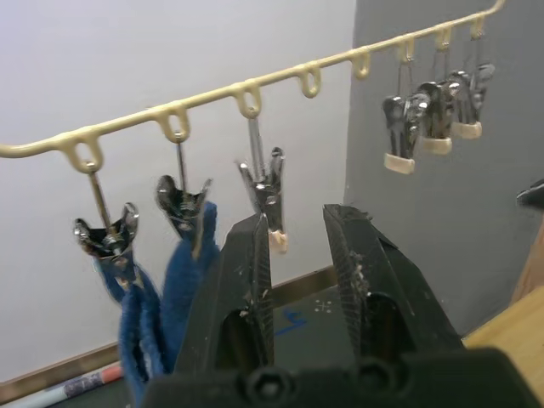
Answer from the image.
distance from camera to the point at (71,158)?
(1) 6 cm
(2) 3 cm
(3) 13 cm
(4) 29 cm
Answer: 3
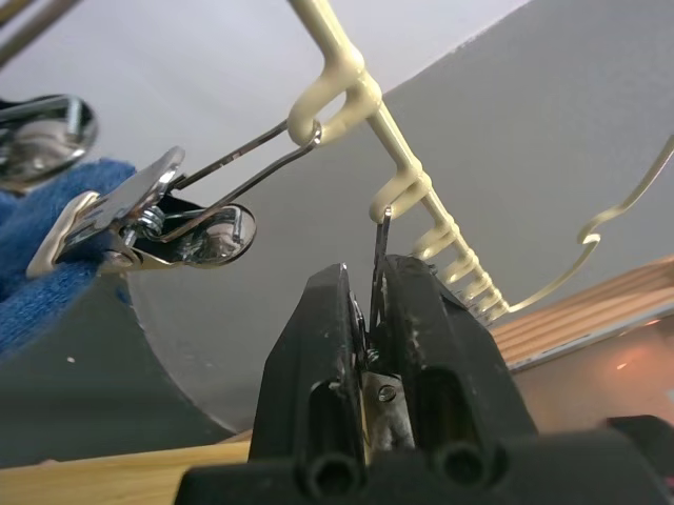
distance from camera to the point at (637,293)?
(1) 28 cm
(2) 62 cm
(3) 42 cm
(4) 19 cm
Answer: 3
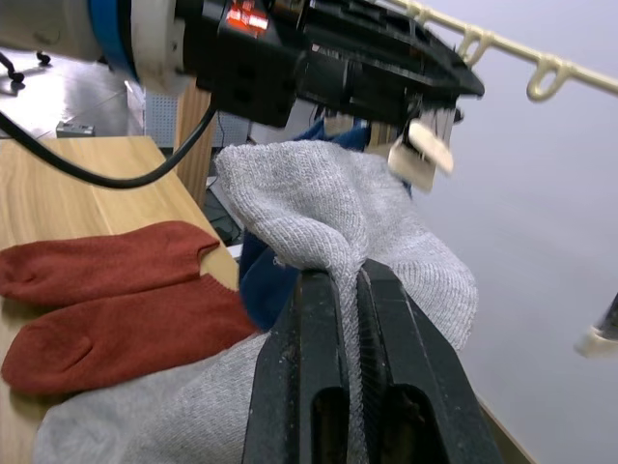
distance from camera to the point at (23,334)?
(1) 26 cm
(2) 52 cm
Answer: 1
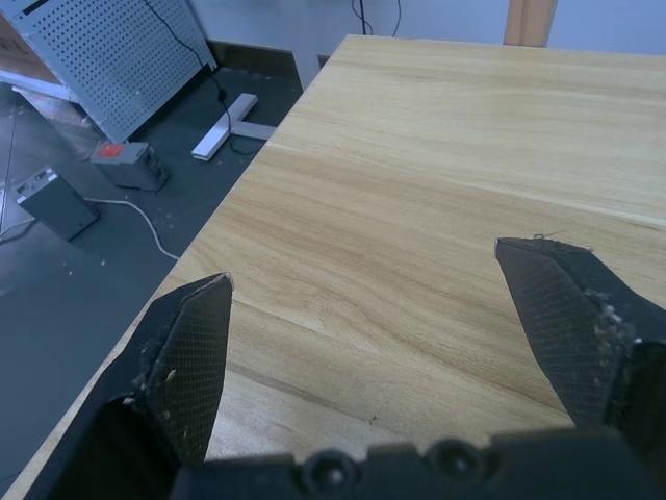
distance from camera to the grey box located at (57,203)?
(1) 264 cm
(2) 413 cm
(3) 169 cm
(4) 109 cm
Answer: 4
